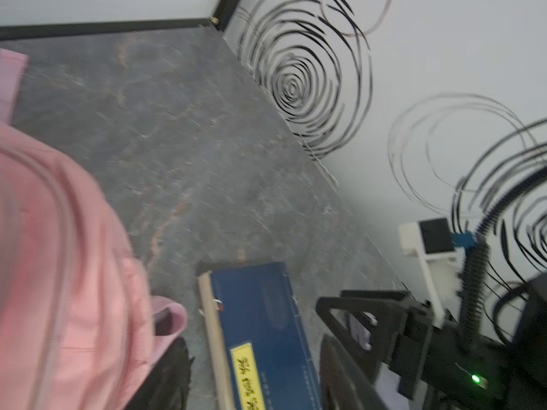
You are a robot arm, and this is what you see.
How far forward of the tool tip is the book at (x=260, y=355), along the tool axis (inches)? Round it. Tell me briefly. The remaining forward travel before the fingers are even with the book at (x=260, y=355) is 6in.
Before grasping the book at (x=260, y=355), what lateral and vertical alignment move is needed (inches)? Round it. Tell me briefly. You point straight at the book at (x=260, y=355) after moving 0in to the right and 9in down.
